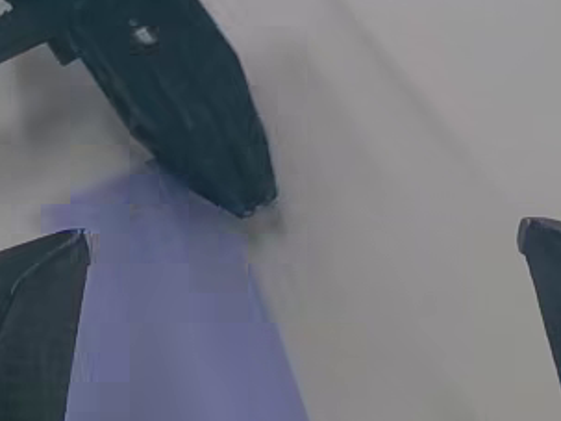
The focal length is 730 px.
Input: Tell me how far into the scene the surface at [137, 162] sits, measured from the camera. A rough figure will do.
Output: ~8 in.
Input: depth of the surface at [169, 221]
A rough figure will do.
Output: ~8 in.
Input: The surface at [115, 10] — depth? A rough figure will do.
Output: ~7 in.
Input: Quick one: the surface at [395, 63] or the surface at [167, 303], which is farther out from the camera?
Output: The surface at [395, 63].
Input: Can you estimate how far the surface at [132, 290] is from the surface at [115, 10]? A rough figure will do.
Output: ~3 in.
